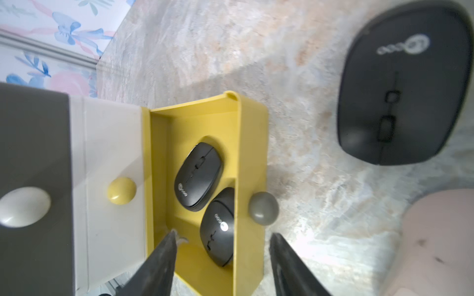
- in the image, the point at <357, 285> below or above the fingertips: below
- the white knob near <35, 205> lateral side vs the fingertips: left
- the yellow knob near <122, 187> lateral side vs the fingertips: left
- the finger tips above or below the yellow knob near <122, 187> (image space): below
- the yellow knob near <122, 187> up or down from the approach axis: down
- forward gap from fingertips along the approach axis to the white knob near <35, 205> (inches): 1.7
